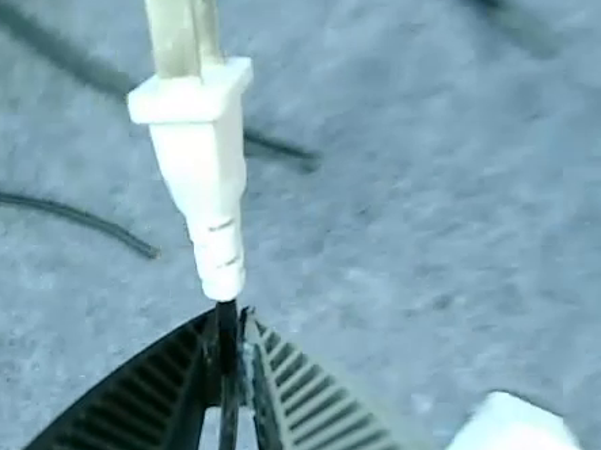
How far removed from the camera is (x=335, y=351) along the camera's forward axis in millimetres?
206

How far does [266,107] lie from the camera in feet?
0.58

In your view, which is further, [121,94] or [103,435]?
[121,94]

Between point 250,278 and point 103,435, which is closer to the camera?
point 103,435

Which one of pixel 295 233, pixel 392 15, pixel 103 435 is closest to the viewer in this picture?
pixel 103 435

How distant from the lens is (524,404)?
21.2cm

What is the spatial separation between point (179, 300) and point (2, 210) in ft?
0.21

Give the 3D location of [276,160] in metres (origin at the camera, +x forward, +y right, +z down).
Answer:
(0.182, -0.007, -0.019)

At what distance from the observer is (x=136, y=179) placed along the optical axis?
18.4cm

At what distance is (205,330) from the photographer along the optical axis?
123 millimetres

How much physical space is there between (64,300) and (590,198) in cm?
16.7

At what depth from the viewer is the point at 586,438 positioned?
21.9 centimetres

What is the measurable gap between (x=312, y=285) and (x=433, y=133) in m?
0.06

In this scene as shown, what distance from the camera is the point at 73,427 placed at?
91mm

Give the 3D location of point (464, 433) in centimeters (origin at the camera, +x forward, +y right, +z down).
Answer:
(21.8, 5.7, 7.3)

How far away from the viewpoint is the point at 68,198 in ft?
0.61

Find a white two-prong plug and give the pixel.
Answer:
(194, 124)

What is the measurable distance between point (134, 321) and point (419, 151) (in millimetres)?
107
